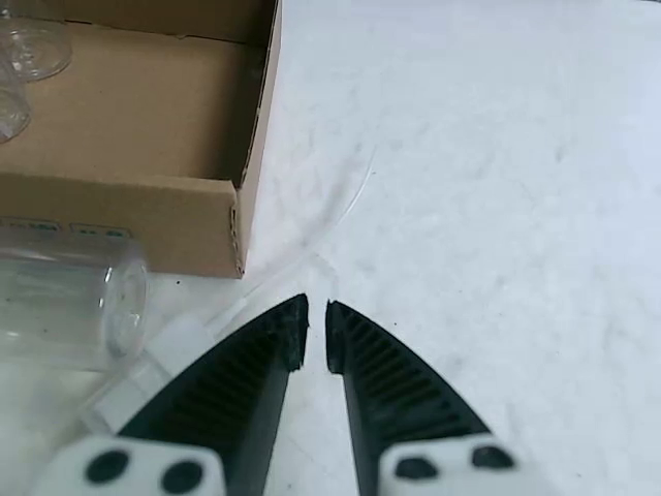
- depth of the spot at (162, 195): 13.3cm.
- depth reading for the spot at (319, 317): 17.8cm.
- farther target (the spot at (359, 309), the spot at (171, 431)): The spot at (359, 309).
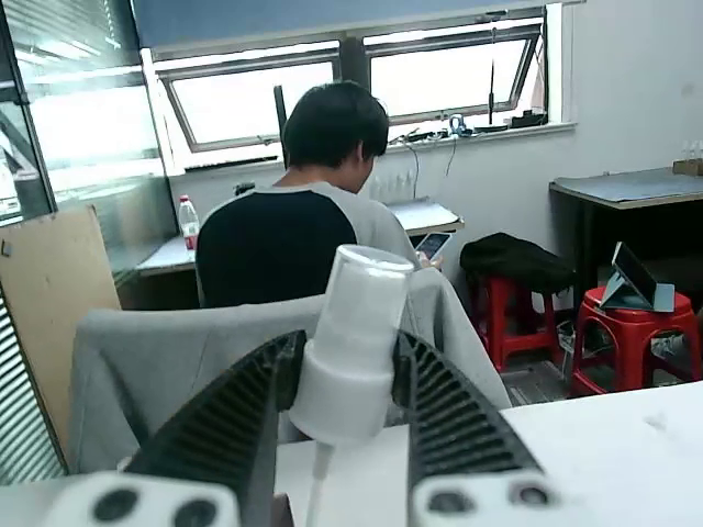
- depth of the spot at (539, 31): 254.9cm.
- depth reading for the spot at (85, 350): 58.6cm.
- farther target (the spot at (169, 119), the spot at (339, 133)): The spot at (169, 119).
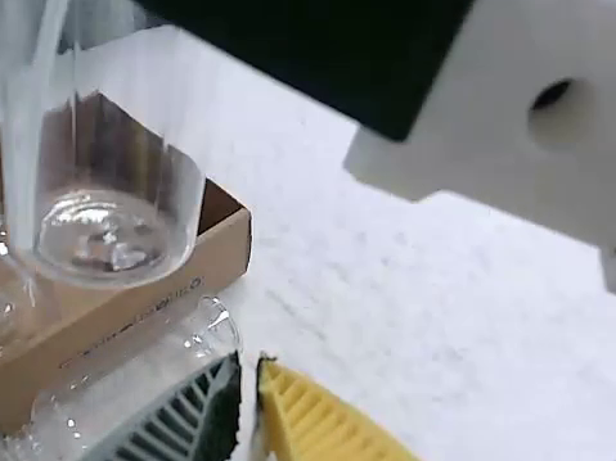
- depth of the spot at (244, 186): 38.2cm.
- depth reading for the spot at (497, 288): 34.1cm.
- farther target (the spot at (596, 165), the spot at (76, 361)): The spot at (76, 361).
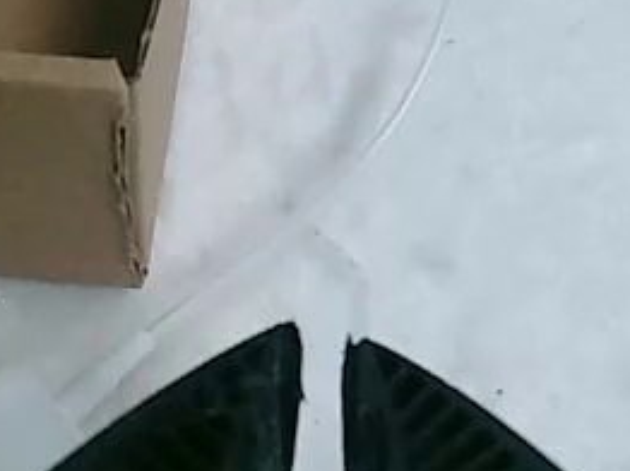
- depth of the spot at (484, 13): 22.5cm.
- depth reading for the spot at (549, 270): 19.3cm.
